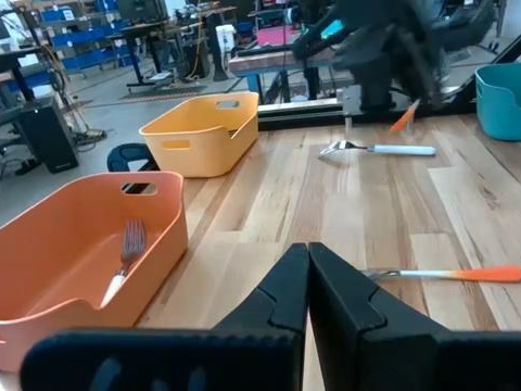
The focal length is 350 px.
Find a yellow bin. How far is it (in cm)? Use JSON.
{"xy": [200, 137], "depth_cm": 49.1}
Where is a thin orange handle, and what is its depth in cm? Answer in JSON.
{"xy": [500, 273], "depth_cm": 28.7}
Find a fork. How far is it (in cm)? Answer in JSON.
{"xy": [135, 237], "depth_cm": 39.3}
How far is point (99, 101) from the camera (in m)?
5.05
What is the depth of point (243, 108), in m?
0.63
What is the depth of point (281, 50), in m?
1.67
